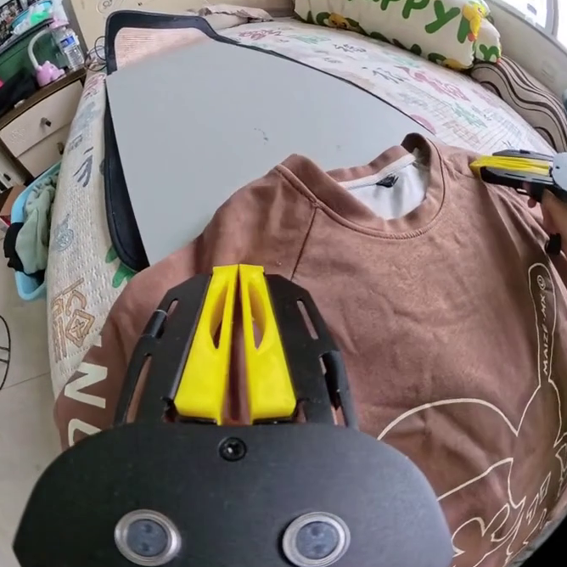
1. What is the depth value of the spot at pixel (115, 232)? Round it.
20 centimeters
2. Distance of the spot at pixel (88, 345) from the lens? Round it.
16 centimeters
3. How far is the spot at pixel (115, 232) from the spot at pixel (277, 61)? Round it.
56 centimeters
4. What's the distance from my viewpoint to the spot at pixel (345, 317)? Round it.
16 centimeters
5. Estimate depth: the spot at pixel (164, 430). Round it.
5 centimeters
